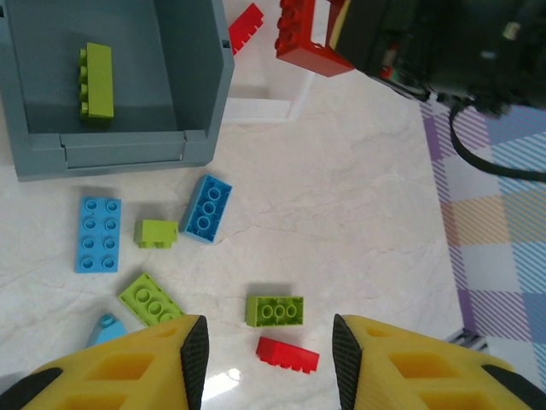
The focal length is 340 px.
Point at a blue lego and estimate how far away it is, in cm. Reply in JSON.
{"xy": [200, 222], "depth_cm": 33.6}
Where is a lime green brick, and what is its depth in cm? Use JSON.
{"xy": [266, 311], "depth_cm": 36.2}
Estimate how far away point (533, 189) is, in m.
0.551
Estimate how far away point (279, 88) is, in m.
0.407
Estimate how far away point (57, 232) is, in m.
0.279
